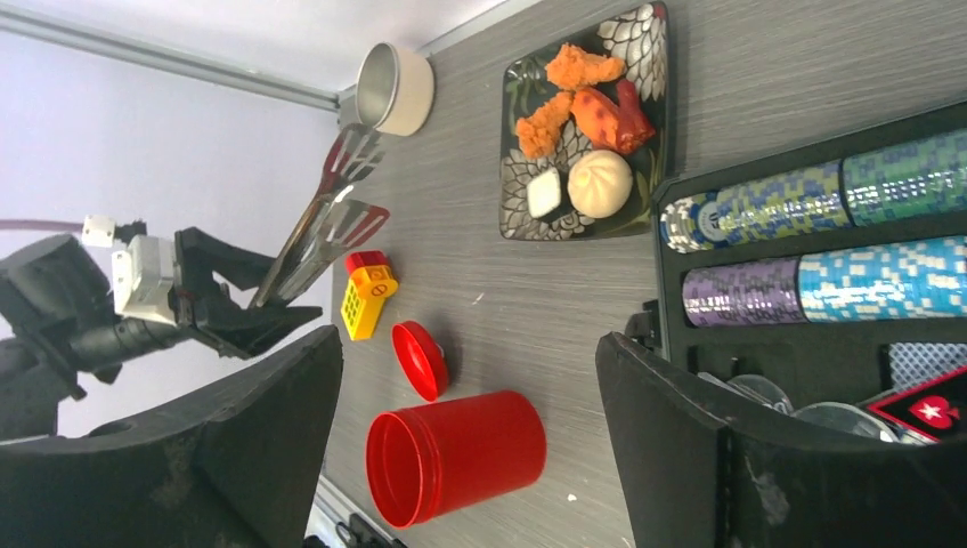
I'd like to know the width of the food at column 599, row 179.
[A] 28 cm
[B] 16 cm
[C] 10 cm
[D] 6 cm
D
